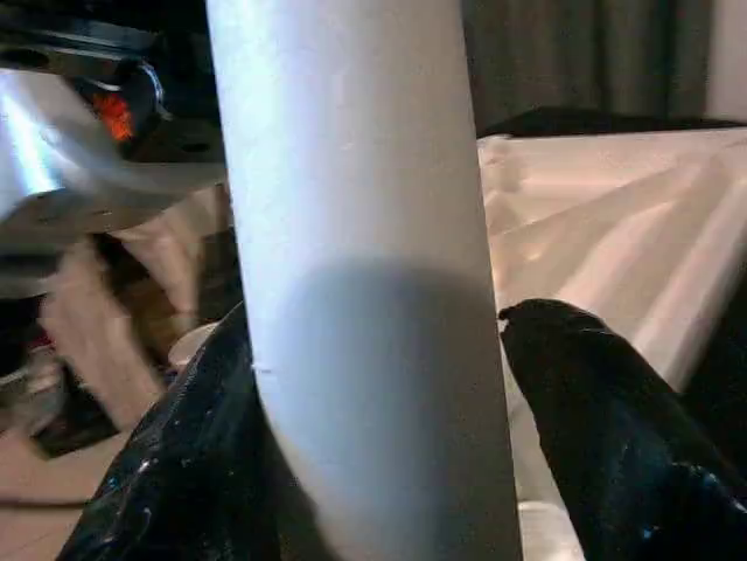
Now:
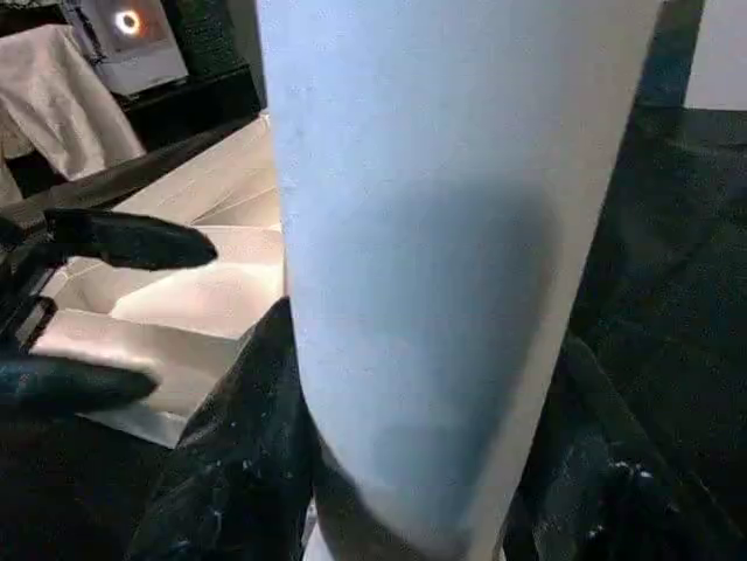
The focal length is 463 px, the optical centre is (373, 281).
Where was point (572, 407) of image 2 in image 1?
on the gripper
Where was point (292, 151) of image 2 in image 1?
moved
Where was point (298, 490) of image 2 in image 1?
on the gripper
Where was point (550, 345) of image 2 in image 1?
on the gripper
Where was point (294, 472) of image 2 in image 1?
on the gripper
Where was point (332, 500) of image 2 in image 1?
on the gripper
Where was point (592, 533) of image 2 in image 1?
on the gripper
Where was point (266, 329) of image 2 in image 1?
on the gripper
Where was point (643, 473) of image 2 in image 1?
on the gripper
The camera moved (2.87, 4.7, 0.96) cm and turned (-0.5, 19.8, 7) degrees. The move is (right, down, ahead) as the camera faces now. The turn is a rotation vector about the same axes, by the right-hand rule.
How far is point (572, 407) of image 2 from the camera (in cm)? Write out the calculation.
Match in image 1: it moves with the camera, so can't triangulate
Depth ≈ 7.2 cm
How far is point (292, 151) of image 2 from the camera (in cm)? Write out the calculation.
Match in image 1: it moved, so can't triangulate
Depth ≈ 5.6 cm
